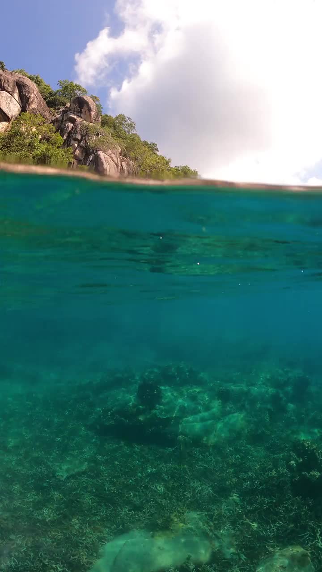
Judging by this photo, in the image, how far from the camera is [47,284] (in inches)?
888

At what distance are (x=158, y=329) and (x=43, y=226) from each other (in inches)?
2195

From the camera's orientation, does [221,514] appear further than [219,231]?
No

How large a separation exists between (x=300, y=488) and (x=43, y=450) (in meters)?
9.00

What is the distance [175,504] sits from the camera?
10367mm

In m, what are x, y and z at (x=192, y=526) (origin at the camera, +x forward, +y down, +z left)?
(9.61, 6.56, -0.86)

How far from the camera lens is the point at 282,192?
10086 millimetres

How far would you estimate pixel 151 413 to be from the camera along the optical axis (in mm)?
14492

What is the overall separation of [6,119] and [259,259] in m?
42.2

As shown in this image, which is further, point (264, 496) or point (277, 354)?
point (277, 354)

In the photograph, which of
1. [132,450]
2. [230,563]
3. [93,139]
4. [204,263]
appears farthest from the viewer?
[93,139]

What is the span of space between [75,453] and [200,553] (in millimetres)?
5835

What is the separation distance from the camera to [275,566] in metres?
8.44

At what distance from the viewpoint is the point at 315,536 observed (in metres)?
9.26

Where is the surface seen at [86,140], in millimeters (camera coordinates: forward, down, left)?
(48281, -19977, 10187)

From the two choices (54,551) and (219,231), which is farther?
(219,231)

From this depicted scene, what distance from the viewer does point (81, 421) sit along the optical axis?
15102 millimetres

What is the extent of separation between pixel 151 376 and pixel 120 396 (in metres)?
2.18

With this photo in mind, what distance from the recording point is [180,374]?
19172 mm

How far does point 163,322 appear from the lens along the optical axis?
57.7 m

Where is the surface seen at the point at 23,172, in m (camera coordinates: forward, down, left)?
(8.99, -2.89, 3.49)

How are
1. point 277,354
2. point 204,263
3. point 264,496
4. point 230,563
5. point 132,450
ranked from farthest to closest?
1. point 277,354
2. point 204,263
3. point 132,450
4. point 264,496
5. point 230,563

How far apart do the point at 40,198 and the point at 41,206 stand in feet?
1.63
